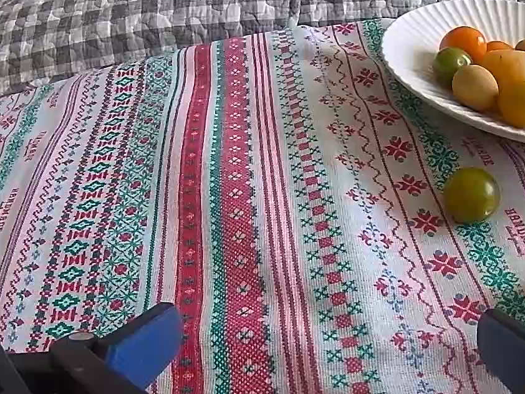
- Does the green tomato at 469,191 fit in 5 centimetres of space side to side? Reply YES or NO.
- YES
